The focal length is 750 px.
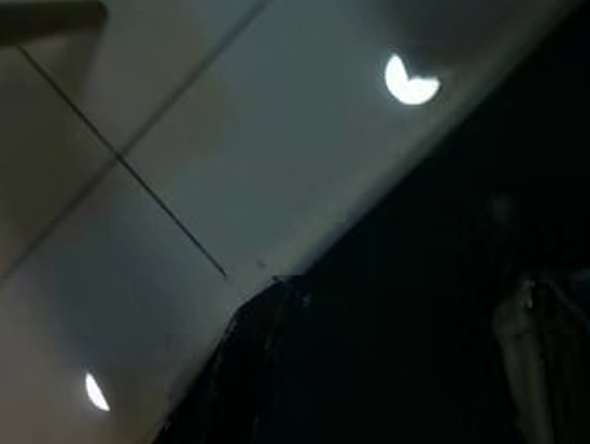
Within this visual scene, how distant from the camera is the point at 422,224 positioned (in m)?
0.68

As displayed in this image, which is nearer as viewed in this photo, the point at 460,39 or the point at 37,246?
the point at 460,39

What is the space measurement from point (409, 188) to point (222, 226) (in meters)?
0.19

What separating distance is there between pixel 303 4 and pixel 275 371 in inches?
24.68

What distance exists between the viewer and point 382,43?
66.8 centimetres

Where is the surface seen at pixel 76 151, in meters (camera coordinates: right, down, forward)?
(-0.218, -0.071, 0.752)

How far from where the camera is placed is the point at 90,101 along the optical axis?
29.03 inches

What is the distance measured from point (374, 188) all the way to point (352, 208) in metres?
0.03

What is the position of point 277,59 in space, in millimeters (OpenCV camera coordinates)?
(-15, -153, 694)

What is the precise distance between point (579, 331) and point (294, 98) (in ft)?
2.02

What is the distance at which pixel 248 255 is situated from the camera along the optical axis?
2.393 feet

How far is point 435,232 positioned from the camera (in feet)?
2.23

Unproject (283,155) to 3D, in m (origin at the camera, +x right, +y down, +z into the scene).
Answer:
(-0.010, -0.064, 0.706)

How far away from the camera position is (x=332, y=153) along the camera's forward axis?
694mm

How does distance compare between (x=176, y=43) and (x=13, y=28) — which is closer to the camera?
(x=13, y=28)

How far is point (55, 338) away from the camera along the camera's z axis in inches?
31.23

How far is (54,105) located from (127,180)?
0.11 meters

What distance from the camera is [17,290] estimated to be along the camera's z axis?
2.608 ft

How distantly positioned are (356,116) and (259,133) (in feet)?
0.31

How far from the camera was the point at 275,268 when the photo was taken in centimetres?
72.5

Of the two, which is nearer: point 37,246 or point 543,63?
point 543,63
